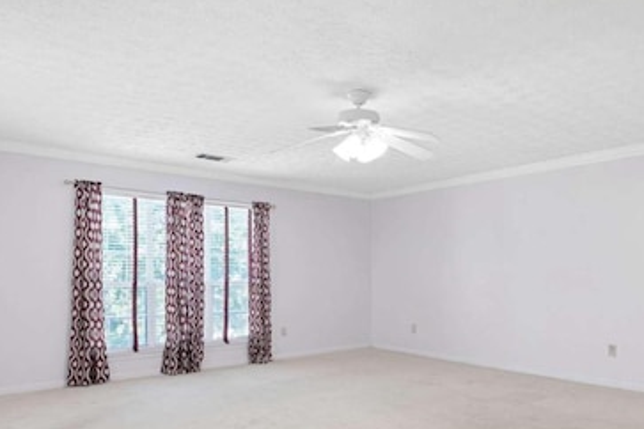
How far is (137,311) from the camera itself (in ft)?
21.7

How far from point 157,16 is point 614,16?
7.61 ft

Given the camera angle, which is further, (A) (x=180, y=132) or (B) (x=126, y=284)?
(B) (x=126, y=284)

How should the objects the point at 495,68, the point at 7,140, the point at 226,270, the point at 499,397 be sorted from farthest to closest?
1. the point at 226,270
2. the point at 7,140
3. the point at 499,397
4. the point at 495,68

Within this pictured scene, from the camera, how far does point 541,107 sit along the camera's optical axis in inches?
163

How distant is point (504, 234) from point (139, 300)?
455cm

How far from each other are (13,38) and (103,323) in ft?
12.3

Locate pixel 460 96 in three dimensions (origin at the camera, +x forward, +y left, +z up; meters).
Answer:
(3.94, -1.03, 0.86)

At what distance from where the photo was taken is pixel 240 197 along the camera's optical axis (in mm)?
7554

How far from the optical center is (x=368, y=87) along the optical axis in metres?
3.81

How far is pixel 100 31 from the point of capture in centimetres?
315

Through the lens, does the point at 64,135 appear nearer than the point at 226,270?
Yes

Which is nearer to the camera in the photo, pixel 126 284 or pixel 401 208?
pixel 126 284

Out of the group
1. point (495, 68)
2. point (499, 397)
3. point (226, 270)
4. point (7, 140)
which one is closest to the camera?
point (495, 68)

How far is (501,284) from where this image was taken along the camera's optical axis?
663 cm

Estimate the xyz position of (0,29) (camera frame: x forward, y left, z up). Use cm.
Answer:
(320, 168, 97)

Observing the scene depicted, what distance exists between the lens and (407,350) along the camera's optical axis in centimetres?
796

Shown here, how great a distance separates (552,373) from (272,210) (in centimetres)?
432

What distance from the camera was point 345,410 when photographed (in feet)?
15.4

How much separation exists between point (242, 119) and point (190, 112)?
0.41 metres

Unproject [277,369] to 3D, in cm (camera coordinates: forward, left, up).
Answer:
(679, 54, -198)

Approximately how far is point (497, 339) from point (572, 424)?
8.47ft
